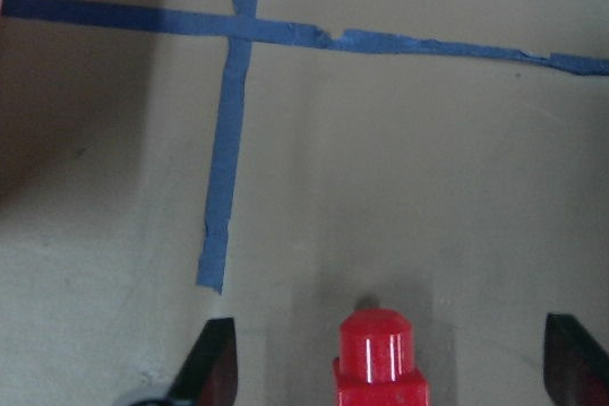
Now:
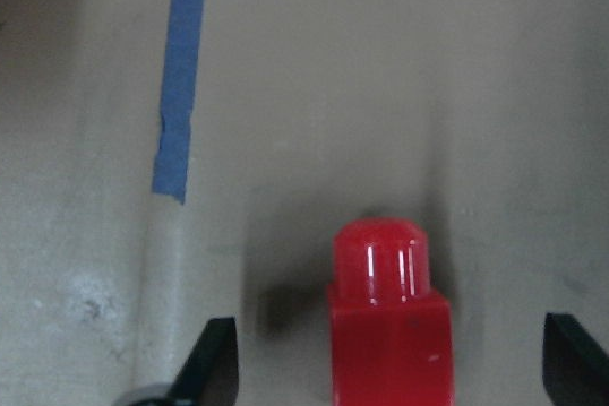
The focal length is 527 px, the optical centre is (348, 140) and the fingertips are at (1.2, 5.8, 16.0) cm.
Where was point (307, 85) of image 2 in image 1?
[320, 199]
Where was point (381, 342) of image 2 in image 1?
out of view
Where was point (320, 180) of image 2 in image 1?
[329, 275]
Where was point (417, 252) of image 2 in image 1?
[404, 340]
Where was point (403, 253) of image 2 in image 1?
[393, 341]
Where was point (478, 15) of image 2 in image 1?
[456, 143]
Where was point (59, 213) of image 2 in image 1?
[123, 301]
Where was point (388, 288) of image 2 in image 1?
[381, 370]
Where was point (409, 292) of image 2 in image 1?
[397, 372]
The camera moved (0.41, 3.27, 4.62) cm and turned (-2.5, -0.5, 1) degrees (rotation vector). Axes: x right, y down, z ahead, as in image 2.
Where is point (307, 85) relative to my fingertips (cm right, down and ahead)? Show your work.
Same point in image 1: (320, 199)
Lens distortion: small
Without the rotation = (320, 199) rotated by (2.5, 0.5, -1) degrees = (326, 176)
Shift in y = 176 - 85 = 91 px
Pixels from centre = 176 - 140 = 36 px
Depth = (focal length · move down - pixels from centre · move ahead) / shift = (527 · 3.27 - 36 · 4.62) / 91 = (1723.29 - 166.32) / 91 = 1556.97 / 91 = 17.1 cm
Right of the camera = (x - centre x) · depth / focal length = (307 - 348) · 17.1 / 527 = -1.3 cm
Down from the camera = (y - centre y) · depth / focal length = (85 - 140) · 17.1 / 527 = -1.8 cm
Offset = (right, down, depth) - fingertips = (-1.3, -1.8, 17.1) - (1.2, 5.8, 16.0) = (-2.5, -7.6, 1.1) cm
Between the fingers? no
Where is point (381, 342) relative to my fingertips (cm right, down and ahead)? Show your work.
Same point in image 1: out of view, so can't triangulate
Depth ≈ 13.6 cm
Right of the camera = (x - centre x) · depth / focal length = (381 - 348) · 13.6 / 527 = 0.9 cm
Down from the camera = (y - centre y) · depth / focal length = (342 - 140) · 13.6 / 527 = 5.2 cm
Offset = (right, down, depth) - fingertips = (0.9, 5.2, 13.6) - (1.2, 5.8, 16.0) = (-0.3, -0.6, -2.4) cm
Between the fingers? yes
